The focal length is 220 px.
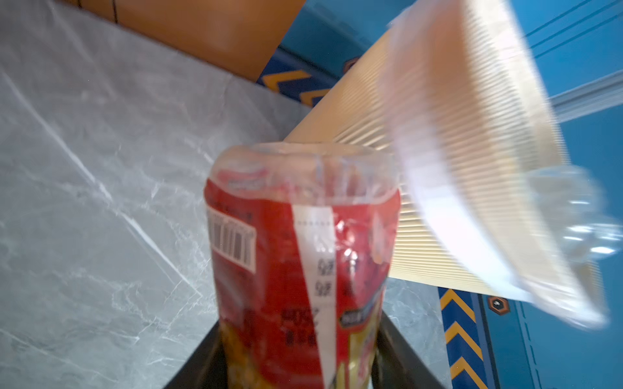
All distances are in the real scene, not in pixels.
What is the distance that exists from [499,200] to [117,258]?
33.3 cm

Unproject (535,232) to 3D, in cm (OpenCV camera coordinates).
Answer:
(10.5, 1.8, 9.8)

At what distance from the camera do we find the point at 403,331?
0.483m

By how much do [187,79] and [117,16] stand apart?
10.2 cm

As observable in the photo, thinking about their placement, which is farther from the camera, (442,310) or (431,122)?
(442,310)

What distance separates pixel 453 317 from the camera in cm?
62.2

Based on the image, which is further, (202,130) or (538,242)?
(202,130)

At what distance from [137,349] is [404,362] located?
0.295 meters

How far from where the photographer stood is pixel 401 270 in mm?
209

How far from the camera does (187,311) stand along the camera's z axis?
0.267 meters

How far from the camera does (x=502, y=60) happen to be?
0.246 meters

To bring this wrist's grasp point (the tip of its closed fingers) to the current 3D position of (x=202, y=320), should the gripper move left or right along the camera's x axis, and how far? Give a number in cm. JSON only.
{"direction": "left", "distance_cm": 12.5}

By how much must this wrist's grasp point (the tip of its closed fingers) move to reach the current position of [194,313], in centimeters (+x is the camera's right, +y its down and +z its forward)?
(-13.4, 9.2, 17.7)

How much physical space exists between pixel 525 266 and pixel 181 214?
0.324 meters

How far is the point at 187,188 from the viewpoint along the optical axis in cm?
29.5

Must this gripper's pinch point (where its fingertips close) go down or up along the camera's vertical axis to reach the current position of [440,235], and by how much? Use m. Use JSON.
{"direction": "up", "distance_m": 0.025}

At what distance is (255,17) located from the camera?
0.966 feet

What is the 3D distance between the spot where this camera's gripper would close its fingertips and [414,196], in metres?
0.088

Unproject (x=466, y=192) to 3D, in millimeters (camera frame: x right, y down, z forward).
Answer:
(78, 1, 105)

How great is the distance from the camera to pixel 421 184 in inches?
4.76

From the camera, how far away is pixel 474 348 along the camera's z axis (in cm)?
57.7

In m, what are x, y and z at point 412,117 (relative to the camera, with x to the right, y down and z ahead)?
(0.059, -0.037, 0.117)

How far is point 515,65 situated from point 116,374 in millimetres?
530

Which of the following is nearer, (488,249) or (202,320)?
(488,249)

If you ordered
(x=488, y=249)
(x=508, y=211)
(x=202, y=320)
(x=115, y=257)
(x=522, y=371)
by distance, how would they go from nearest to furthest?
(x=508, y=211) < (x=488, y=249) < (x=115, y=257) < (x=202, y=320) < (x=522, y=371)

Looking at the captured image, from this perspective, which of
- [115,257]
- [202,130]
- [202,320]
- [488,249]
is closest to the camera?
[488,249]

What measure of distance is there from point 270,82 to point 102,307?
386mm
